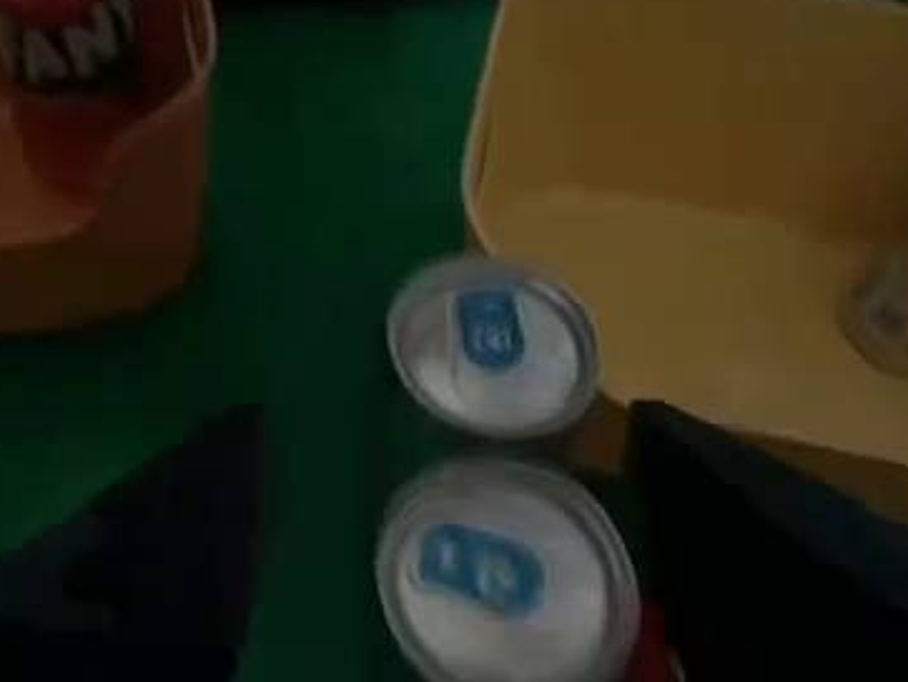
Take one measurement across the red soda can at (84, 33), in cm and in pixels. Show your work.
Physical size ≈ 5.5 cm
Edges: (1, 57), (134, 19)
Apparent size = √((134 - 1)² + (57 - 19)²) = 138 px
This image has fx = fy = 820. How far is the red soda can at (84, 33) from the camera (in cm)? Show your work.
Depth = focal length · physical size / apparent size = 820 · 5.5 / 138 = 32.7 cm
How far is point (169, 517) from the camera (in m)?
0.073
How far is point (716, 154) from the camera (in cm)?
37.6
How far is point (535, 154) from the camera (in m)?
0.388
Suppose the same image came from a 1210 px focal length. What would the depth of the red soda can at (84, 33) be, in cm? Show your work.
Depth = focal length · physical size / apparent size = 1210 · 5.5 / 138 = 48.2 cm
